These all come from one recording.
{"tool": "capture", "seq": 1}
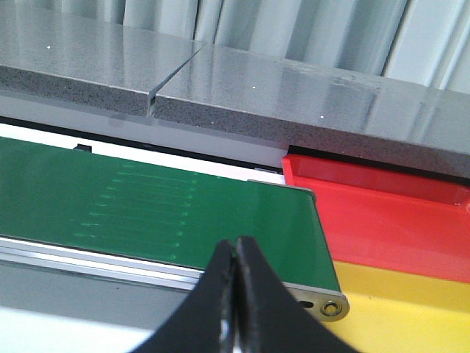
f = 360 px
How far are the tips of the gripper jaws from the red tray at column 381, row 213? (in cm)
44.3cm

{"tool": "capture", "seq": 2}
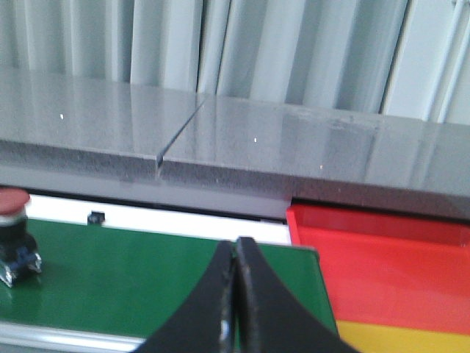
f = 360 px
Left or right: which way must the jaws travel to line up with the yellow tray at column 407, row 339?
right

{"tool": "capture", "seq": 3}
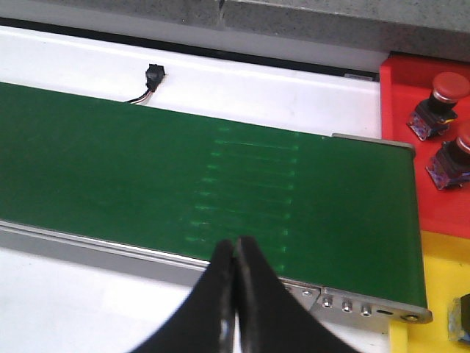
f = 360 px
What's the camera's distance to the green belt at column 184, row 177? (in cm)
32.6cm

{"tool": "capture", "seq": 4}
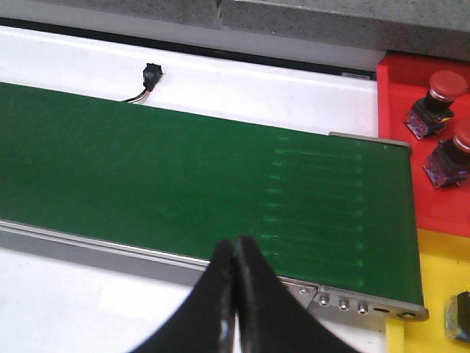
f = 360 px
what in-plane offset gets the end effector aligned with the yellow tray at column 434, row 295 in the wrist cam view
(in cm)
right: 18.2cm and down: 15.4cm

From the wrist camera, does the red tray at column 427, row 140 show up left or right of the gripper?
right

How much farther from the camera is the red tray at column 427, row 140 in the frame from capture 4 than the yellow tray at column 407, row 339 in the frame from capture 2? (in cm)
7.8cm

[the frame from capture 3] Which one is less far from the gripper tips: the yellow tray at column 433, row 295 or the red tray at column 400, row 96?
the yellow tray

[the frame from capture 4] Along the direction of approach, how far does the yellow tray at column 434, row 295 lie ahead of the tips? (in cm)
16.9cm

